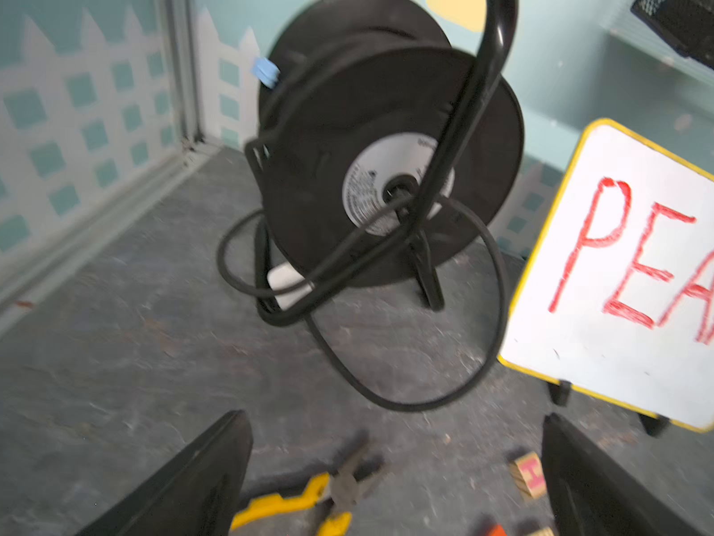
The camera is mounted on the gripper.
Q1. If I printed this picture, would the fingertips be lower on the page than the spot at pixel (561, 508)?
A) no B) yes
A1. A

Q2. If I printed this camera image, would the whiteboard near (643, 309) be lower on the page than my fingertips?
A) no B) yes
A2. A

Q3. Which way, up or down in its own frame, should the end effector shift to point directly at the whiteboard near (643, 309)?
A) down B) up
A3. A

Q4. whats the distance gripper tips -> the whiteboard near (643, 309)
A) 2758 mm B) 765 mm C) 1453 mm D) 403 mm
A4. D

